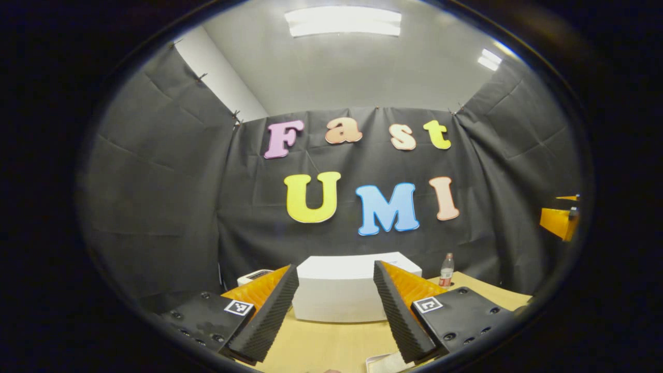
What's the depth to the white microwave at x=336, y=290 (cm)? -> 43.0
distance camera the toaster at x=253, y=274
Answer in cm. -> 61.9
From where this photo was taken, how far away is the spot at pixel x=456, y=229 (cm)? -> 82.2
